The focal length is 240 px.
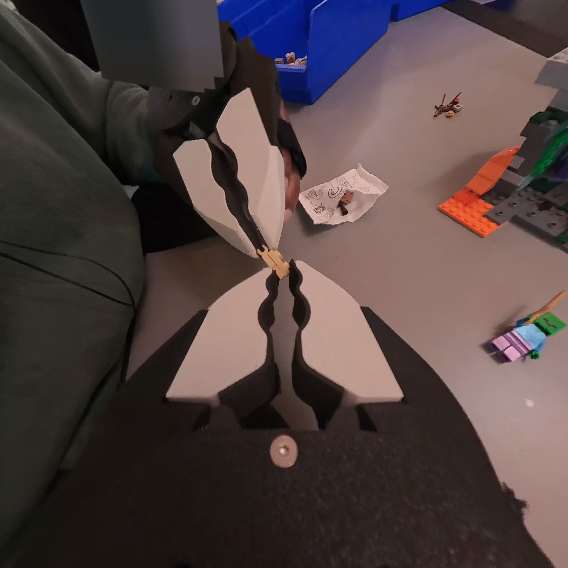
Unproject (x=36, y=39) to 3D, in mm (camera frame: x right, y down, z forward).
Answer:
(-235, -232, 227)

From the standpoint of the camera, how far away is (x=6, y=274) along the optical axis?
14.6 centimetres

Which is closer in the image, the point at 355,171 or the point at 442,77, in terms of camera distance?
the point at 355,171

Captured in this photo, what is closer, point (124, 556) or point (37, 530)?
point (124, 556)

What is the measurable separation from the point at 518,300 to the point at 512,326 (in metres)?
0.02

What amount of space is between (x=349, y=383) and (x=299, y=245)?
0.19 m

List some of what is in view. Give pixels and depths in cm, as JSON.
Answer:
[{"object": "blue bin", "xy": [322, 46], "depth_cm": 32.4}, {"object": "grey desk", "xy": [399, 276], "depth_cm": 20.6}]

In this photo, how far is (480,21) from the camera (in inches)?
15.94

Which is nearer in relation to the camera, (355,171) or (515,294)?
(515,294)

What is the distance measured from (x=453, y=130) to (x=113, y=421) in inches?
15.61

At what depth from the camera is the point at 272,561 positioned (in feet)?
0.12

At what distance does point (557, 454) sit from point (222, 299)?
205mm

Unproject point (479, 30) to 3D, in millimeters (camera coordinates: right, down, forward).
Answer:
(321, -416, 390)

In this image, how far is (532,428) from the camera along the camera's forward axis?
0.466 feet

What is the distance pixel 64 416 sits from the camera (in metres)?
0.16

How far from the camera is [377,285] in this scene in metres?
0.21

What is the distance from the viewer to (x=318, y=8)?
0.933 ft

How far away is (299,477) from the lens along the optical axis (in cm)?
4.6
